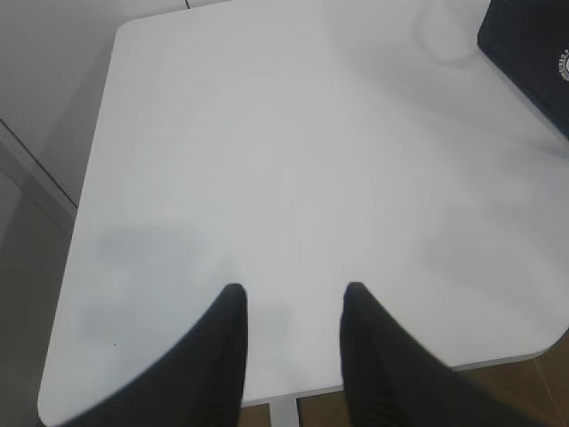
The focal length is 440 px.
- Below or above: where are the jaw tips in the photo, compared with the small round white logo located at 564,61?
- below
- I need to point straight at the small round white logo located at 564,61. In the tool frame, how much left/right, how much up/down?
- 25.0 centimeters right, then 4.9 centimeters up
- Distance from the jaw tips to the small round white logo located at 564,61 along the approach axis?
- 32.4 centimeters
